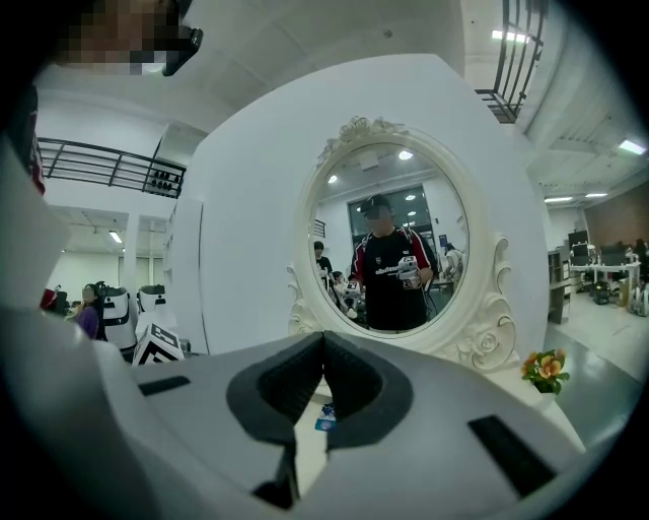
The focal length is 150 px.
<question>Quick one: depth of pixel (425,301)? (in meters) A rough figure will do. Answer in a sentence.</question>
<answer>The estimated depth of pixel (425,301) from the camera is 0.35 m.</answer>
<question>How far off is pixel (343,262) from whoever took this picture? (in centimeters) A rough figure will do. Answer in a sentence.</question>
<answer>The distance from the camera to pixel (343,262) is 47 cm.</answer>
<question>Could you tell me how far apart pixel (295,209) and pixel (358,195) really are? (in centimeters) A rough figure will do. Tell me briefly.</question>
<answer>Straight-line distance, pixel (295,209) to pixel (358,195): 22 cm.</answer>
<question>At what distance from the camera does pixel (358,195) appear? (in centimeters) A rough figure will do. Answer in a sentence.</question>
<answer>Measured from the camera, pixel (358,195) is 45 cm away.</answer>
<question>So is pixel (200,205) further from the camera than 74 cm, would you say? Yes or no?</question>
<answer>yes</answer>
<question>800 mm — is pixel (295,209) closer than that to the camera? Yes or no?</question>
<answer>yes</answer>
